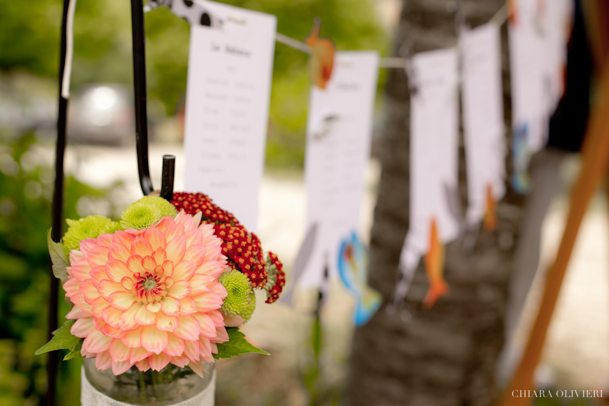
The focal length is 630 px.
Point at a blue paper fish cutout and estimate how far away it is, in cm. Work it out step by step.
Position in the image: (357, 278)
Edges: (347, 238), (367, 321)
Size in the image = √((367 - 347)² + (321 - 238)²) = 85 px
Real size ≈ 9.8 cm
Depth = focal length × real size / size in the image = 630 × 9.8 / 85 = 72.6 cm
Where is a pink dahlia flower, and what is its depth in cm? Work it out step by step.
Position in the image: (150, 295)
Edges: (71, 330), (226, 264)
Size in the image = √((226 - 71)² + (330 - 264)²) = 168 px
Real size ≈ 11.0 cm
Depth = focal length × real size / size in the image = 630 × 11.0 / 168 = 41.2 cm
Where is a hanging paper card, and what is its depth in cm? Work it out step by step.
Position in the image: (431, 166)
Edges: (425, 303), (441, 50)
Size in the image = √((441 - 425)² + (303 - 50)²) = 254 px
Real size ≈ 32.0 cm
Depth = focal length × real size / size in the image = 630 × 32.0 / 254 = 79.4 cm
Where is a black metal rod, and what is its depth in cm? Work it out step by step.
Position in the image: (167, 177)
Edges: (166, 200), (169, 155)
Size in the image = √((169 - 166)² + (200 - 155)²) = 45 px
Real size ≈ 3.4 cm
Depth = focal length × real size / size in the image = 630 × 3.4 / 45 = 47.6 cm
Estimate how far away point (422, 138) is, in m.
0.786
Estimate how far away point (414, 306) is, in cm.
99.2
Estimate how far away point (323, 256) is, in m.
0.704
